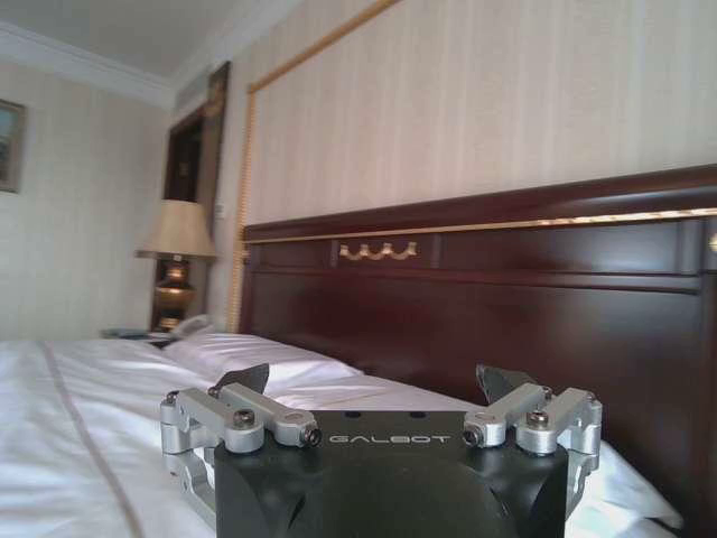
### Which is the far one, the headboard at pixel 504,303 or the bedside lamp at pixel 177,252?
The bedside lamp is further away.

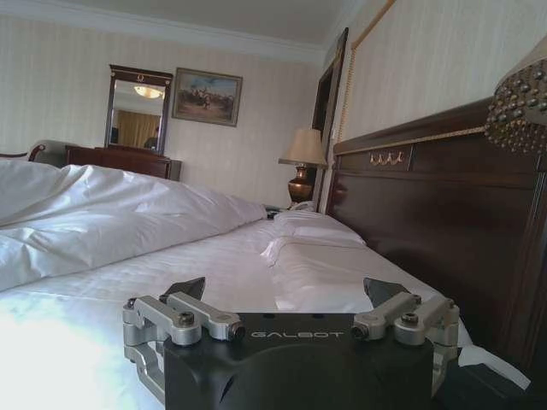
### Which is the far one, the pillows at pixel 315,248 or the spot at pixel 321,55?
The spot at pixel 321,55 is further away.

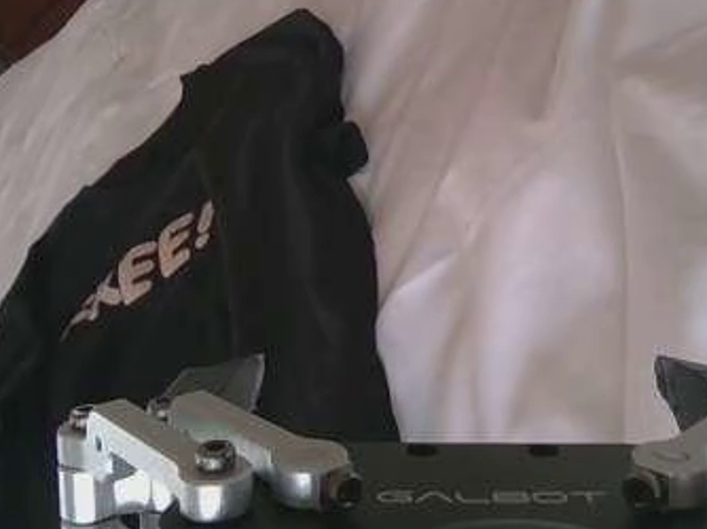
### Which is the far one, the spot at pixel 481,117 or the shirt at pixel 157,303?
The shirt at pixel 157,303 is further away.

